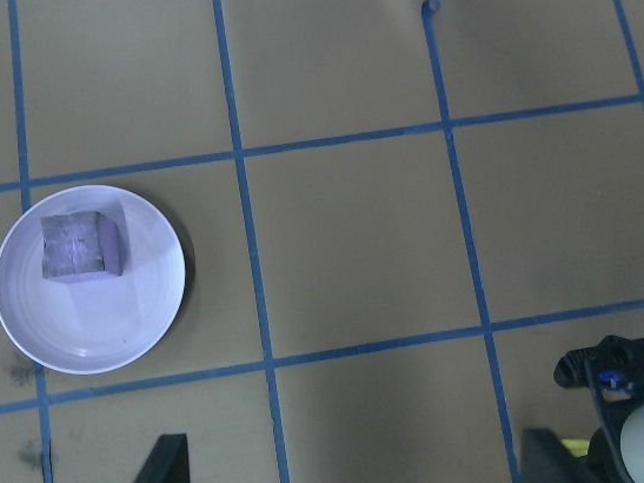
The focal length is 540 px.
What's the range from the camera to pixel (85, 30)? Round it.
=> Roughly 0.64 m.
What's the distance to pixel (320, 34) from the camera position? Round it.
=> Roughly 0.65 m.
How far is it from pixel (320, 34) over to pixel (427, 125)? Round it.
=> Roughly 0.17 m.
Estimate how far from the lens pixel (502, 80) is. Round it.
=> Roughly 0.65 m.
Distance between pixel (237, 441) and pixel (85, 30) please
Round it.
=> Roughly 0.50 m.
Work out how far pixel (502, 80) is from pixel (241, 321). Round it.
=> Roughly 0.41 m.
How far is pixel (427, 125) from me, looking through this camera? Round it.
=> Roughly 0.64 m.
